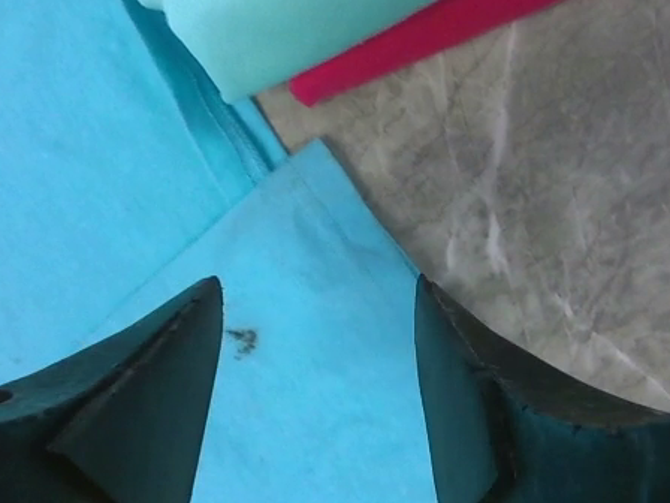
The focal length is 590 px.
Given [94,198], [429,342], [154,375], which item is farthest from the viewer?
[94,198]

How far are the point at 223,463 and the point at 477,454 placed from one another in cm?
17.2

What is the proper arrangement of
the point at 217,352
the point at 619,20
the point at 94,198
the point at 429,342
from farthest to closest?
the point at 94,198 > the point at 619,20 > the point at 217,352 > the point at 429,342

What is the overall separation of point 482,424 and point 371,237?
137 millimetres

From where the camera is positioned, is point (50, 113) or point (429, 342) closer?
point (429, 342)

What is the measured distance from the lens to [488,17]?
0.585 feet

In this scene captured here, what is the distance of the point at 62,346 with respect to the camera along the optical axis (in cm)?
22.8

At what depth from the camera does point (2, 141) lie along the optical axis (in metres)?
0.215

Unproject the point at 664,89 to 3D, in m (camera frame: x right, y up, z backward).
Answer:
(0.113, 0.055, -0.196)

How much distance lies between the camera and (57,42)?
20.7 cm

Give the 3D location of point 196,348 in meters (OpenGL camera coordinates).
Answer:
(-0.029, -0.020, -0.124)

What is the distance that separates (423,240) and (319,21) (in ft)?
0.291

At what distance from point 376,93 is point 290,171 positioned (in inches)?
1.60

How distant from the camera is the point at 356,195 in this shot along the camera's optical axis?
210 mm

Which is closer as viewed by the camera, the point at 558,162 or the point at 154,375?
the point at 154,375

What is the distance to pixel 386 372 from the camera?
8.68 inches

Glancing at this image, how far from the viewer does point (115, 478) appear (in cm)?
8.2

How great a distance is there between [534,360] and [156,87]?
16.7 centimetres

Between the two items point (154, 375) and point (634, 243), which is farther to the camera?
point (634, 243)

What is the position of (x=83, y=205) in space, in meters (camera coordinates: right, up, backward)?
(-0.094, 0.017, -0.217)

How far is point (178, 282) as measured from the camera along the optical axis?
0.220 meters

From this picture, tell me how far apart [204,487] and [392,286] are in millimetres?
109

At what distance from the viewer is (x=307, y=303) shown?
0.218m
